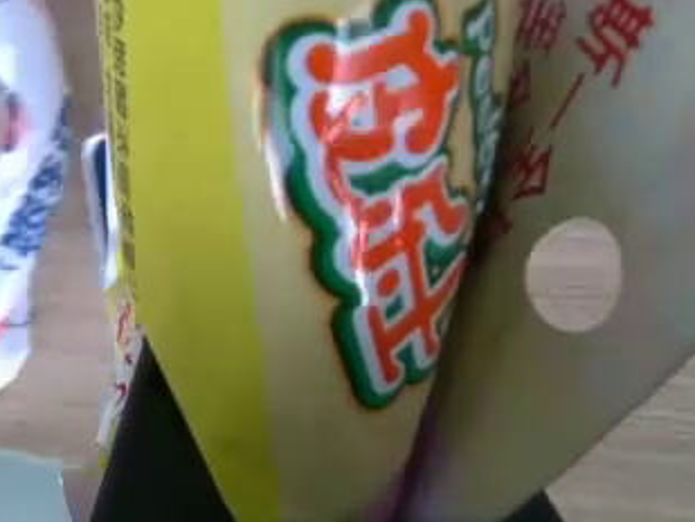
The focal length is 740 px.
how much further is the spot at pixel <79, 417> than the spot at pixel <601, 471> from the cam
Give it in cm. 8 cm
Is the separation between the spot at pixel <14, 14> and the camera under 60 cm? yes
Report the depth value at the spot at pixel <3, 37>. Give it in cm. 38 cm
